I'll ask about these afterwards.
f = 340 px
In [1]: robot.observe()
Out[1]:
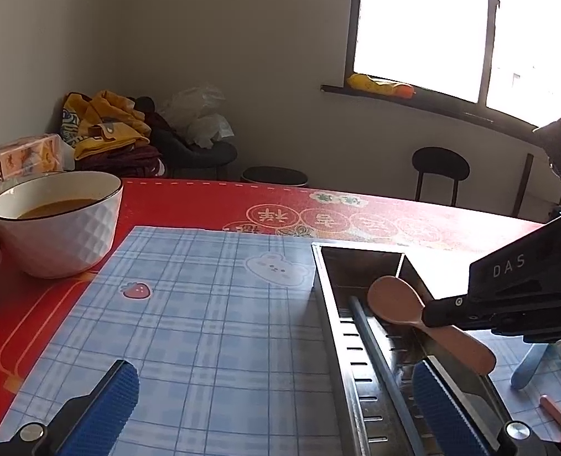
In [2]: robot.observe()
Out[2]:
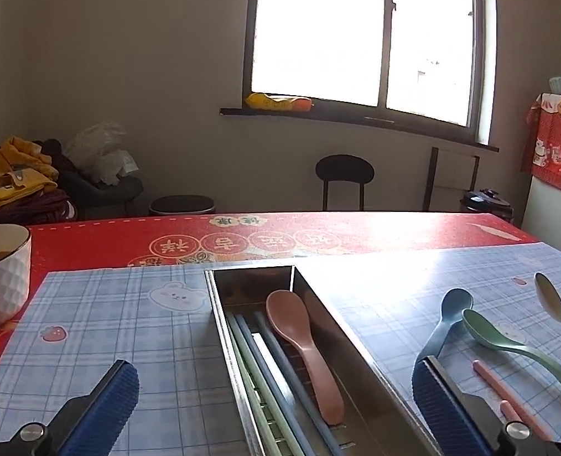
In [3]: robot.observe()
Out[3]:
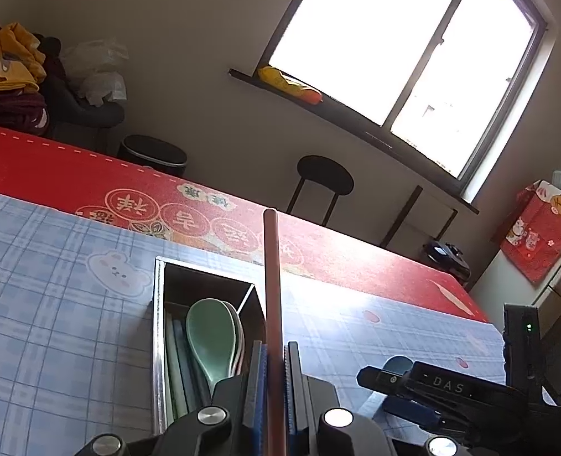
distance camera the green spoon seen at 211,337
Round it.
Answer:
Approx. 9in
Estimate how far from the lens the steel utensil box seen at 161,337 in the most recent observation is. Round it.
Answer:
Approx. 8in
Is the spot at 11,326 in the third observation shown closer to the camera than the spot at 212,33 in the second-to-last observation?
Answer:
Yes
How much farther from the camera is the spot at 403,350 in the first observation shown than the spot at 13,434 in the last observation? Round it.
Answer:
5in
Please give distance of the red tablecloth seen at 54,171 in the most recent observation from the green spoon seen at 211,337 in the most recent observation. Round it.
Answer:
Approx. 13in
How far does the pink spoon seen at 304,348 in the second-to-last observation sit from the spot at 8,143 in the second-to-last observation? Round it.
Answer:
Approx. 37in
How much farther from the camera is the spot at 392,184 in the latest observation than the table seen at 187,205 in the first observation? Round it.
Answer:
42in
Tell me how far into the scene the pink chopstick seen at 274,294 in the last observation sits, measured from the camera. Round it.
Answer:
Approx. 5in
